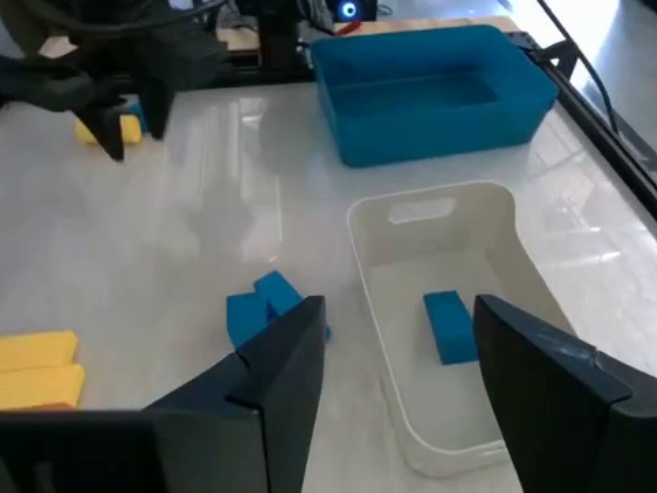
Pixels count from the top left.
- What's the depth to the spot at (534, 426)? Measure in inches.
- 3 inches.
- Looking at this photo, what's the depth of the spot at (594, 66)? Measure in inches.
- 87 inches.
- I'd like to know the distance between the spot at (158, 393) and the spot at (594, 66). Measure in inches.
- 104 inches.
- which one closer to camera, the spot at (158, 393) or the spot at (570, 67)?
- The spot at (158, 393).
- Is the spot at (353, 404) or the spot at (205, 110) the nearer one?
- The spot at (353, 404).
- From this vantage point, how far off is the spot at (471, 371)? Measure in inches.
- 13 inches.
